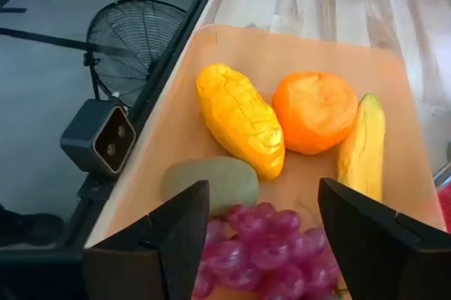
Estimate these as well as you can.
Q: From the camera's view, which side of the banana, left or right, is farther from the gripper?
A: Right
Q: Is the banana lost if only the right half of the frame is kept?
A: No
